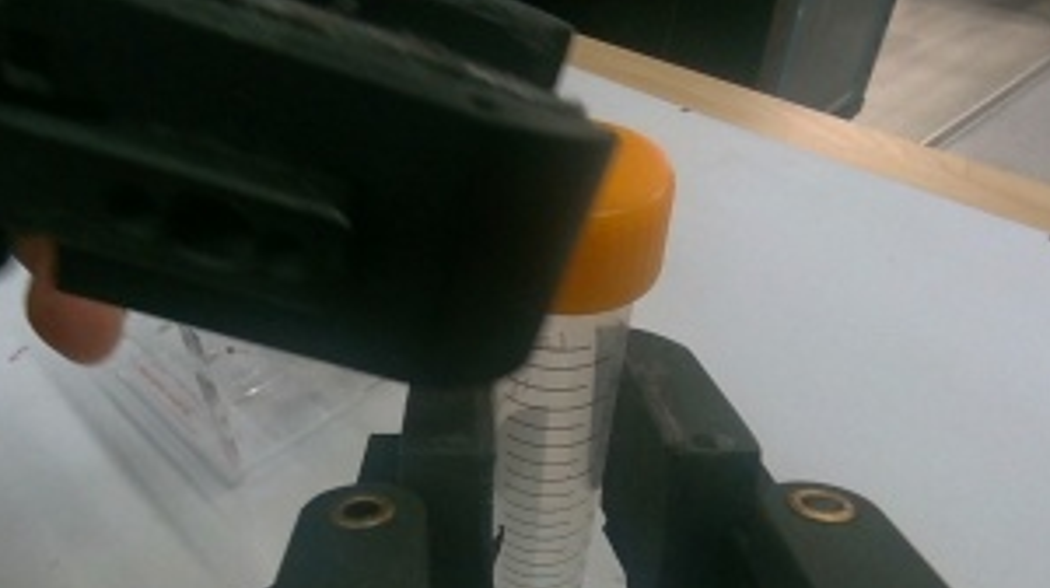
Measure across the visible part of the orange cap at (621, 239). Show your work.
Real size ≈ 1.6 cm
Endpoints: (599, 308), (652, 144)
Size in the image = sqrt((652 - 599)^2 + (308 - 144)^2) = 172 px
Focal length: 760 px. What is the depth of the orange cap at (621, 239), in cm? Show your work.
Depth = focal length * real size / size in the image = 760 * 1.6 / 172 = 7.1 cm
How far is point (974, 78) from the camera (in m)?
2.295
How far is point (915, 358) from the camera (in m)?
0.284
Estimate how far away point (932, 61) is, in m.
2.401
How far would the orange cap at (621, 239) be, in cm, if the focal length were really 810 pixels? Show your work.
Depth = focal length * real size / size in the image = 810 * 1.6 / 172 = 7.5 cm
